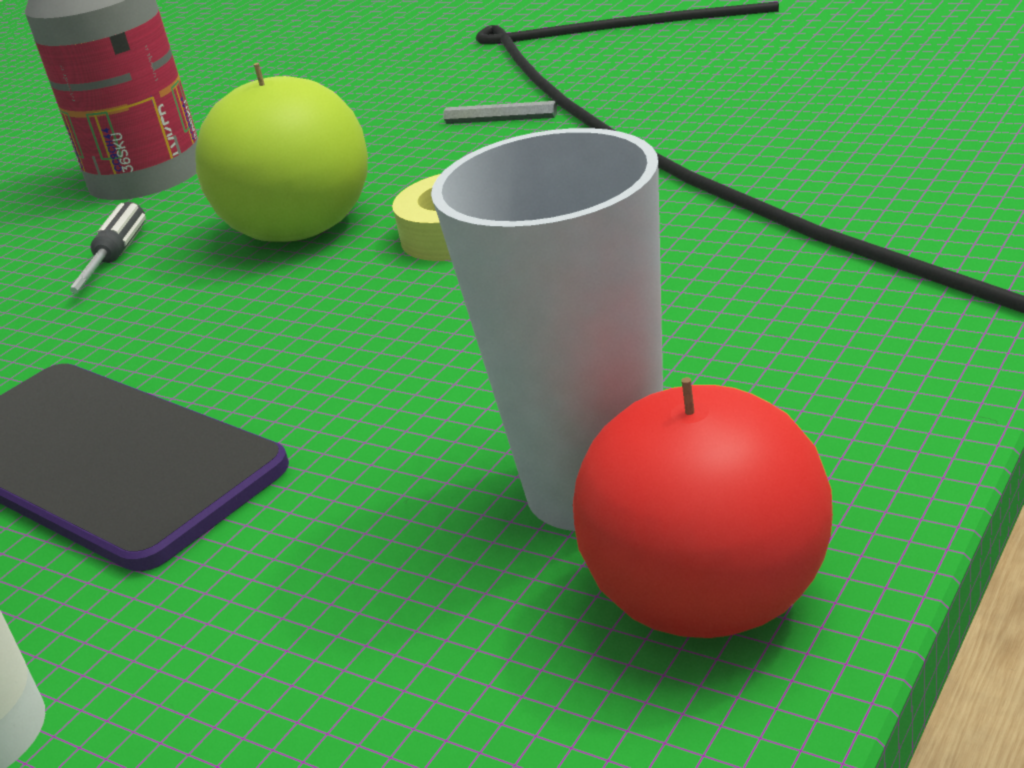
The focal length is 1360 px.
true distance the phone at (124,465) to the cup at (559,290) (centimetres) ... 20
Euclidean the spot at (139,182)–the spot at (62,177) (centimetres) ... 8
depth at the cup at (559,290) (centimetres) ... 37
depth to the spot at (293,131) (centimetres) ... 61
viewer distance to the phone at (124,465) (centimetres) ... 49
distance camera to the spot at (597,468) (centimetres) ... 36
